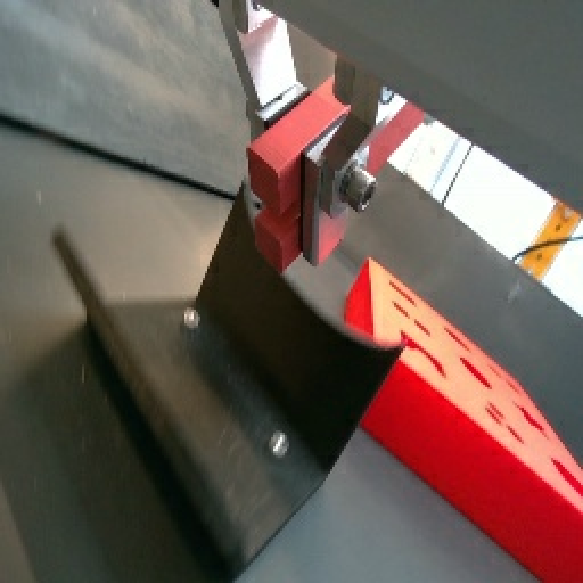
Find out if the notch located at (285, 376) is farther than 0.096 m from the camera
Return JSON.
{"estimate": true}

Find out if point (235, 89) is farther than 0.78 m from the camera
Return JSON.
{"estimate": false}

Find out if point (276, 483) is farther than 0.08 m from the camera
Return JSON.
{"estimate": true}

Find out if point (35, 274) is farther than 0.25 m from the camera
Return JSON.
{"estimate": false}

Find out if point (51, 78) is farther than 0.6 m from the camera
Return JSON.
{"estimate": false}

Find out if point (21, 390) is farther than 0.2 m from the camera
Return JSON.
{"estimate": false}

